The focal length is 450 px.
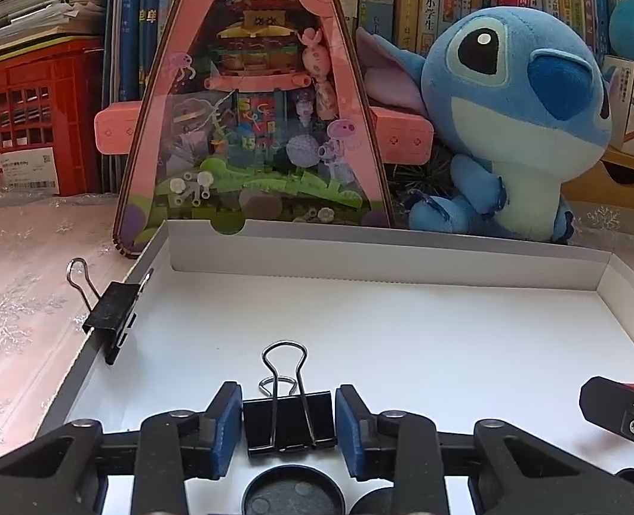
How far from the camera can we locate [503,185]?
272 millimetres

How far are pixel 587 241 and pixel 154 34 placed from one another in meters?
0.405

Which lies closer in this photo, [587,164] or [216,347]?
[216,347]

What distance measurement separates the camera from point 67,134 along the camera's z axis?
1.051ft

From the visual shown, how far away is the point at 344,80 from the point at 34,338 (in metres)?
0.218

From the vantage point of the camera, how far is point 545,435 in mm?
168

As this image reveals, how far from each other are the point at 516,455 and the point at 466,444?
0.013m

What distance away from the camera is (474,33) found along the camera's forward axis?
9.77 inches

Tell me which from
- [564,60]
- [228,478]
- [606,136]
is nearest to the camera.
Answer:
[228,478]

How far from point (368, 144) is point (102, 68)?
245 millimetres

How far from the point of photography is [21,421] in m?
0.147

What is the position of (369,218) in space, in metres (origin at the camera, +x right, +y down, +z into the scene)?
(0.033, -0.025, 0.280)

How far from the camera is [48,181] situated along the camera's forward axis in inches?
13.38

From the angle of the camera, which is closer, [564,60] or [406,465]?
[406,465]

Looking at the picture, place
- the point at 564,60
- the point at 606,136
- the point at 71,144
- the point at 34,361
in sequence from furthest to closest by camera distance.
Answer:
the point at 71,144
the point at 606,136
the point at 564,60
the point at 34,361

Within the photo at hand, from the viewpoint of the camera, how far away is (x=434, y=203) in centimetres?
25.8

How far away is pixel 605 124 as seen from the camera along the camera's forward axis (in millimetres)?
253

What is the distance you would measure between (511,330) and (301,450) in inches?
5.68

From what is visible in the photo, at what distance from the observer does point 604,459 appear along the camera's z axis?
0.509ft

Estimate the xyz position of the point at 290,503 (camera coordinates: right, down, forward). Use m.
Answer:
(-0.008, 0.081, 0.131)

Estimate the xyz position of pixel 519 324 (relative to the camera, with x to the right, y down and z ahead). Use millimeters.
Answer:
(118, 37, 240)

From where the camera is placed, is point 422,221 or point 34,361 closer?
point 34,361

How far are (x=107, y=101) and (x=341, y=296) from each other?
0.260 metres
